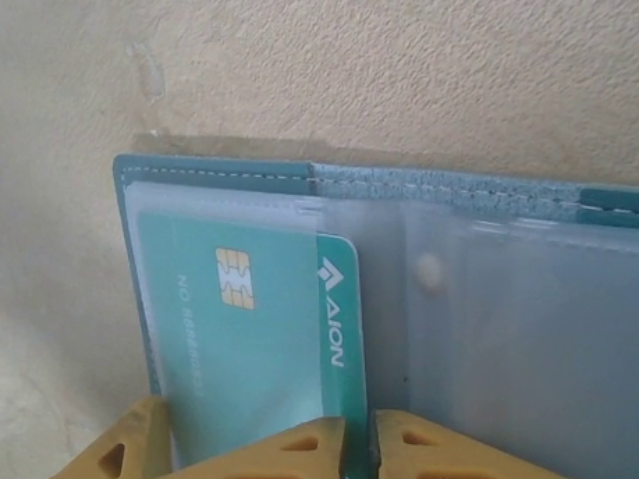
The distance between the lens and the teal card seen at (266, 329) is 99 mm.
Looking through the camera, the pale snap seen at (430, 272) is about 79 mm away.
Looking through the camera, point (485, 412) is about 79 mm away.
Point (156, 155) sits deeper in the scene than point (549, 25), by 48 mm.
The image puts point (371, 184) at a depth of 83 mm.
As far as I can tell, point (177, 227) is 107 mm from the camera.
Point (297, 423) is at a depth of 101 mm.
